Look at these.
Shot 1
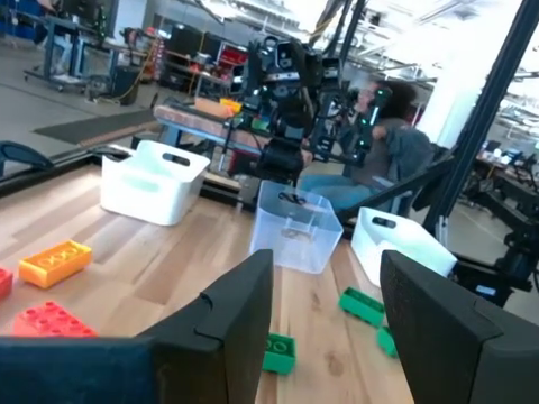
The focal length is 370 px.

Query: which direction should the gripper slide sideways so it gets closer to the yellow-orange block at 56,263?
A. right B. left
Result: B
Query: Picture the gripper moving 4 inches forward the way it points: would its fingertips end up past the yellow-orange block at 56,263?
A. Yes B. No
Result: B
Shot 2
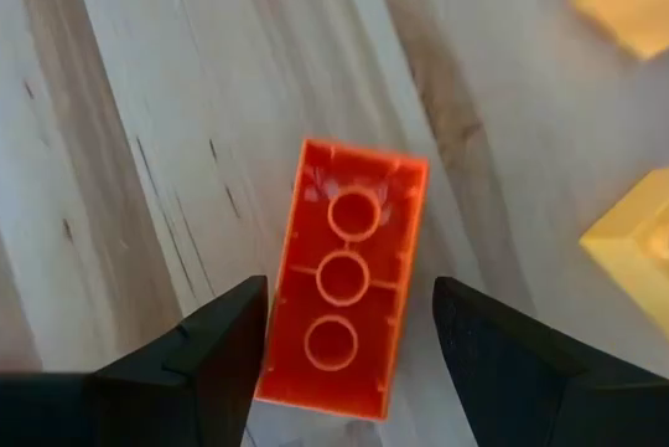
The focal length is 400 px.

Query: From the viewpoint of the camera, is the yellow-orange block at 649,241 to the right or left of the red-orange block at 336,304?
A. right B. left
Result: A
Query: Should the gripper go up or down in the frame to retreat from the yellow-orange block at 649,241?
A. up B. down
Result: B
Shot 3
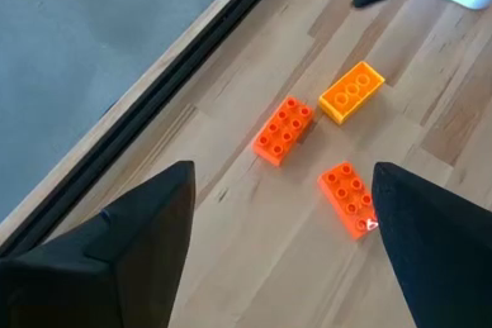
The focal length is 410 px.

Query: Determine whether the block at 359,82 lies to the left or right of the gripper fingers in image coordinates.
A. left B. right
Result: B
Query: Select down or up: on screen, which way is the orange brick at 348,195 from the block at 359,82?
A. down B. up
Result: A
